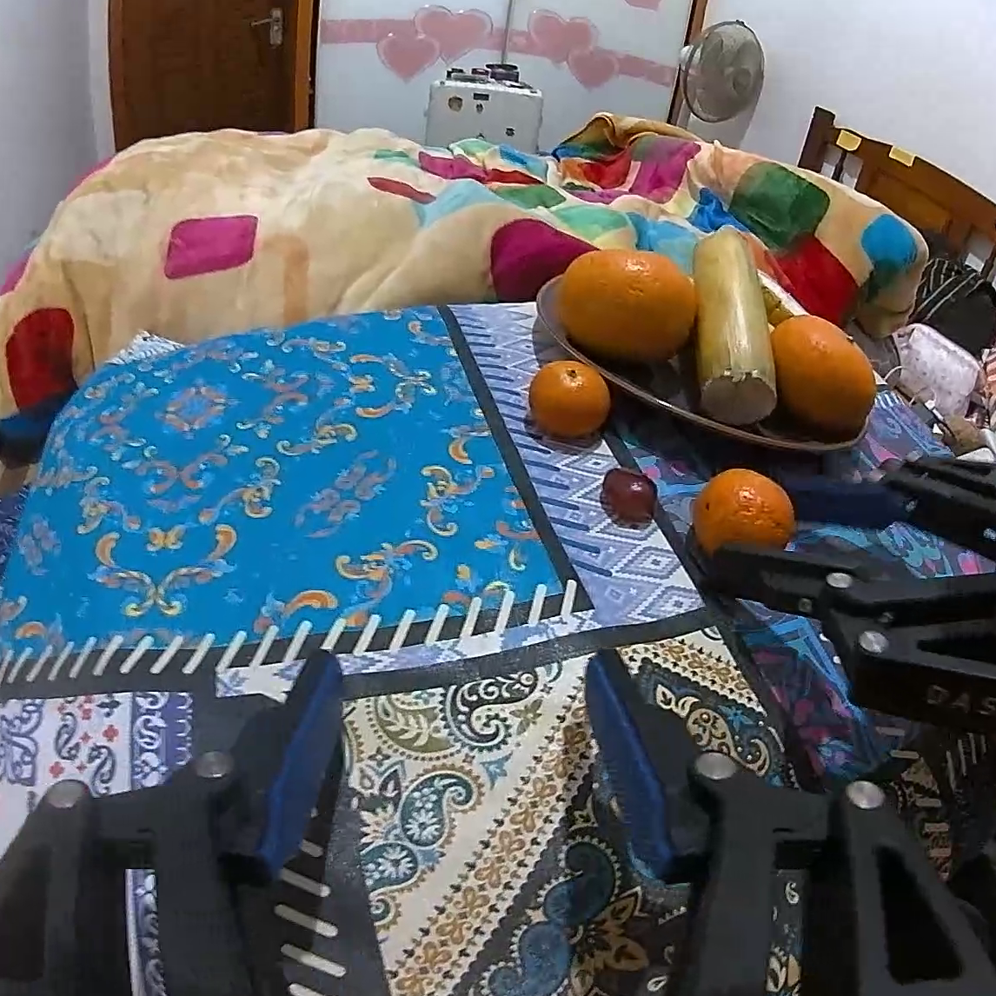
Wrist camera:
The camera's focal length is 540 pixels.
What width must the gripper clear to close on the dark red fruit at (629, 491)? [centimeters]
Looks like 2.2 cm.
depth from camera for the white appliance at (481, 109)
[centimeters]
Around 128.1 cm.
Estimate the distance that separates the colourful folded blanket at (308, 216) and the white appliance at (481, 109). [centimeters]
I get 131.1 cm.
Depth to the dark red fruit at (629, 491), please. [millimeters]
I'd estimate 182 mm.
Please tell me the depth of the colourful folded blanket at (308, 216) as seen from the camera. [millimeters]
Roughly 438 mm from the viewpoint.
